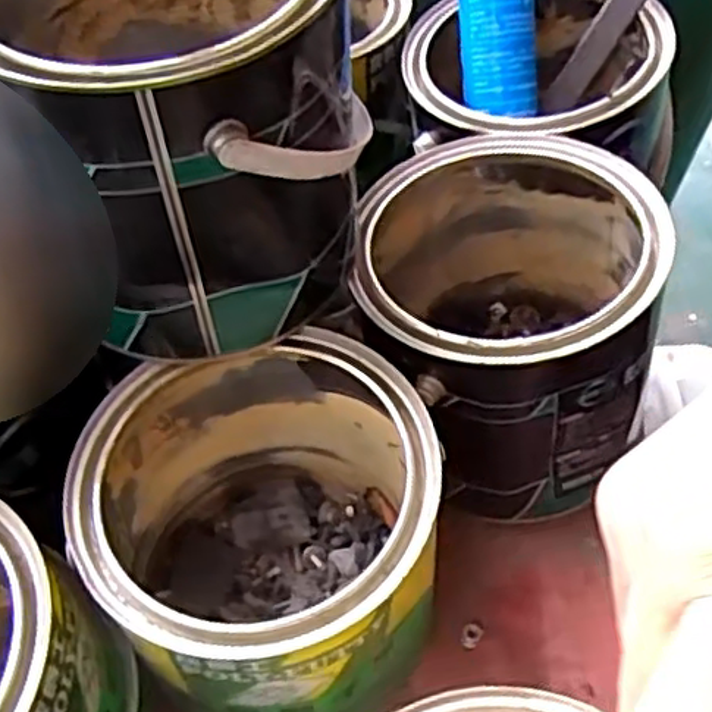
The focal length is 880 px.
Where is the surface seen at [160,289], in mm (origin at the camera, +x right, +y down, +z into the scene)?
(-84, -28, 379)

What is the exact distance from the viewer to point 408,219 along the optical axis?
51.3 centimetres

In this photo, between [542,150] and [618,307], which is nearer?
[618,307]

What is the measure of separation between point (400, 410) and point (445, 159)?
0.520 feet

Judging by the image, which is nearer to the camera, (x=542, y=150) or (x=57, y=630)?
(x=57, y=630)

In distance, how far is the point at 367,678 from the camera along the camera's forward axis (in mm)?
415

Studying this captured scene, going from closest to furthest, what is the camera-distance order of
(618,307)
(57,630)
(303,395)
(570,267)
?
(57,630) → (618,307) → (303,395) → (570,267)

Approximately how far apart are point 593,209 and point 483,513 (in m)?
0.186

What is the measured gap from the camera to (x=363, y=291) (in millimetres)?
436

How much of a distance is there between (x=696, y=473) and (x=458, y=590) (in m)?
0.289

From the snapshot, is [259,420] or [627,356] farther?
[259,420]

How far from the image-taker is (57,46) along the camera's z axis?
17.11 inches

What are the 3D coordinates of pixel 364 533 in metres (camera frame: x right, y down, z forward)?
(0.005, 0.102, 0.503)

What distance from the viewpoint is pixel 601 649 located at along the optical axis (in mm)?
484

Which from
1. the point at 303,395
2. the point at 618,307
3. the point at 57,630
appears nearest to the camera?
the point at 57,630

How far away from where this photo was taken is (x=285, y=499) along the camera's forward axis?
512 mm

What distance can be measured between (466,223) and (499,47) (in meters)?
0.111

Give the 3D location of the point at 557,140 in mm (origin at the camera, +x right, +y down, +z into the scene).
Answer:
(110, -118, 483)

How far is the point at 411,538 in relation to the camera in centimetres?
36.7

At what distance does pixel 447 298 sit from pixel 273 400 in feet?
0.544

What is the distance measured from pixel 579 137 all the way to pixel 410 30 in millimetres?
144

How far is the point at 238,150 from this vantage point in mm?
315

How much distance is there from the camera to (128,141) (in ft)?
1.019
